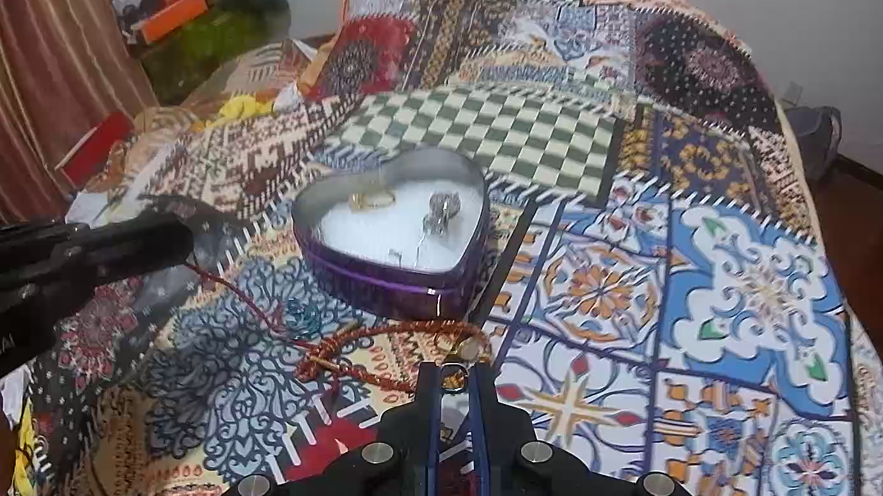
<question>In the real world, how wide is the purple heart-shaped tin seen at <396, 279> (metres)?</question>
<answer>About 0.093 m.</answer>
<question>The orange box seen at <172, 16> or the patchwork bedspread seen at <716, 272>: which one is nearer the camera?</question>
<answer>The patchwork bedspread.</answer>
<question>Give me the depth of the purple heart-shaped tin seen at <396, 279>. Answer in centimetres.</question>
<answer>About 15.8 cm.</answer>
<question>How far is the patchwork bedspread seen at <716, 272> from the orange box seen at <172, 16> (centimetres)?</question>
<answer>About 174.7 cm.</answer>
